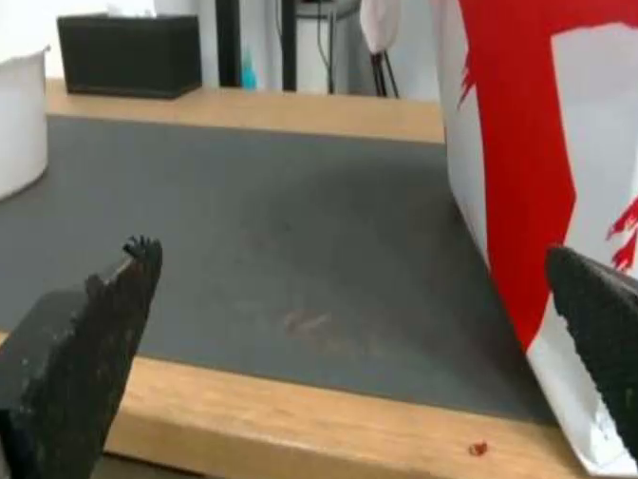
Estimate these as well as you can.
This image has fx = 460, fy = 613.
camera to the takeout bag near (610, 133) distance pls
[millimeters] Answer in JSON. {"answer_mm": 178}
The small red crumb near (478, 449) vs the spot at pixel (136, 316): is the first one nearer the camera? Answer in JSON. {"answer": false}
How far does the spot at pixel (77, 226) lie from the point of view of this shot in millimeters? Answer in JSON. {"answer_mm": 382}
